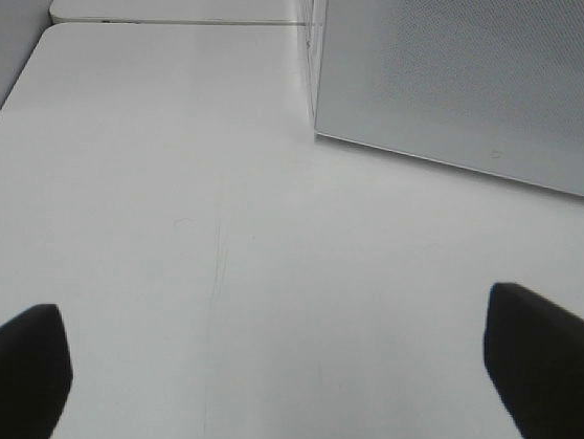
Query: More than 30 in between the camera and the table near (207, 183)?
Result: no
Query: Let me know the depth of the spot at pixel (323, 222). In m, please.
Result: ~0.481 m
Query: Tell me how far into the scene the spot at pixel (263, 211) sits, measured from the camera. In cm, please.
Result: ~48.8 cm
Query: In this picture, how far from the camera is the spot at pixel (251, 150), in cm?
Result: ~54.2 cm
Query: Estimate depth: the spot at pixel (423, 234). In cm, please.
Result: ~47.7 cm
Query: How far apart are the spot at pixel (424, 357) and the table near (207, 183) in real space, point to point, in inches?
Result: ~10.0 in
